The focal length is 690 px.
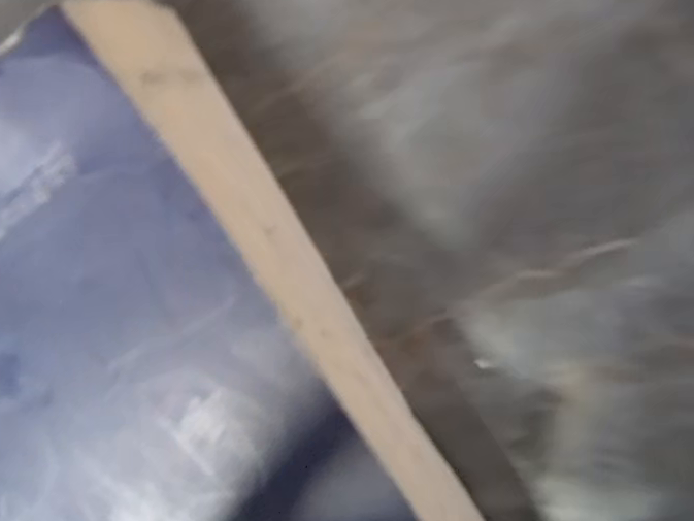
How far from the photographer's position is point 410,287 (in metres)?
0.09

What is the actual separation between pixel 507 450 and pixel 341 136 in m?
0.04

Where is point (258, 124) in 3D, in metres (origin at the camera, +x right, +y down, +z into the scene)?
(-0.012, -0.017, 0.094)

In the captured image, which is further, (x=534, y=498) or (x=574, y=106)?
(x=534, y=498)

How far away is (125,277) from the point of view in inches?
3.29

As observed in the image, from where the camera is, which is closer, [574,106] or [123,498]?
[574,106]

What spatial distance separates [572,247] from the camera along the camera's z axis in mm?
79

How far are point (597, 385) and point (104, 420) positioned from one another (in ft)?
0.20

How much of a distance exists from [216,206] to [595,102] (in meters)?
0.04

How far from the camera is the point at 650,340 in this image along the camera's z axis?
0.259ft

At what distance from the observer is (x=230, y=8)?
0.295 ft

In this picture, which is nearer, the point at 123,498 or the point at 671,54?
the point at 671,54

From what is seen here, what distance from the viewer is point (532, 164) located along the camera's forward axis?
78 mm

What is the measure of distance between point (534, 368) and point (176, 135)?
0.168 feet

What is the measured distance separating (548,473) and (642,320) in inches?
1.00

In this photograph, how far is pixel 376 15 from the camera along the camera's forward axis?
80 millimetres

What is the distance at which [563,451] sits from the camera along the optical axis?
90 mm

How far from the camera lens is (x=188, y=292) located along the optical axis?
83 millimetres

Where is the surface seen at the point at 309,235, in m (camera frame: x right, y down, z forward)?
(-0.005, -0.003, 0.096)

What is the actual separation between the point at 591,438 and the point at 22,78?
3.06 inches

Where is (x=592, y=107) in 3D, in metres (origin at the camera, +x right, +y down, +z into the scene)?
(0.027, -0.015, 0.072)
